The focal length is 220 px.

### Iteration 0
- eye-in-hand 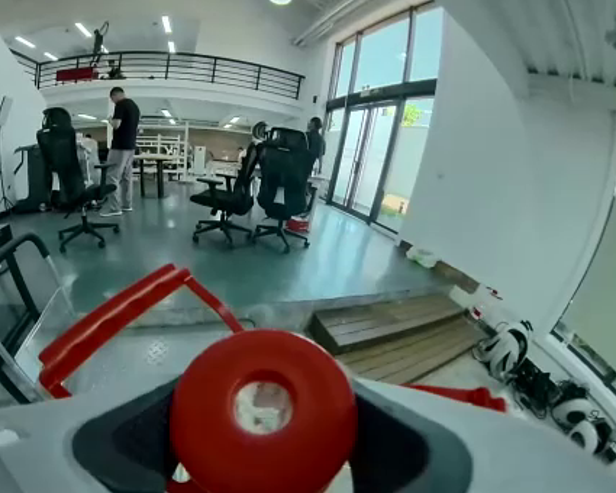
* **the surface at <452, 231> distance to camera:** 2.68m.
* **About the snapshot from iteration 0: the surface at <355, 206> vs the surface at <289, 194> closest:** The surface at <289, 194>.

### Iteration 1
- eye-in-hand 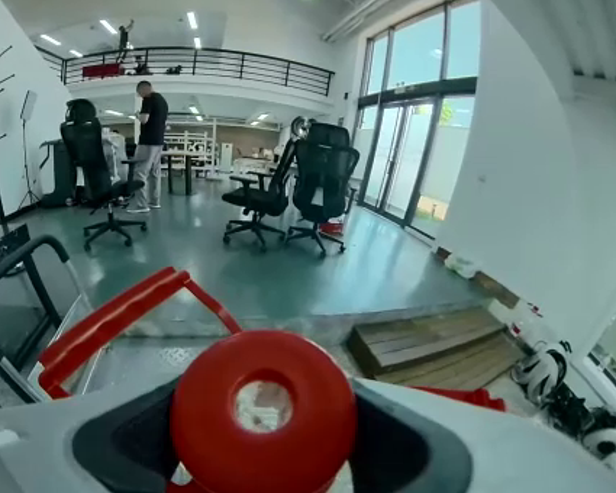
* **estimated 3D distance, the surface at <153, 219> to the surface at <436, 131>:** 4.49m.
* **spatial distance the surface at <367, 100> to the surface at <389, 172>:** 2.08m.
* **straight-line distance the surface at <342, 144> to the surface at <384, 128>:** 3.78m.
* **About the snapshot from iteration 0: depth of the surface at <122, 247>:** 1.55m.
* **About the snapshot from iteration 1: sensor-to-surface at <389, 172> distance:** 4.47m.
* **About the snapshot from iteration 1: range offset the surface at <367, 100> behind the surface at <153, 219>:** 2.81m.
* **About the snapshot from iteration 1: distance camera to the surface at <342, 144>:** 1.60m.
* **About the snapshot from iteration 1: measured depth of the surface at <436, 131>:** 3.44m.
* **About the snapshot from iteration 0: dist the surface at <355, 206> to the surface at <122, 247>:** 4.31m.
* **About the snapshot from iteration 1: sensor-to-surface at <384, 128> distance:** 4.58m.
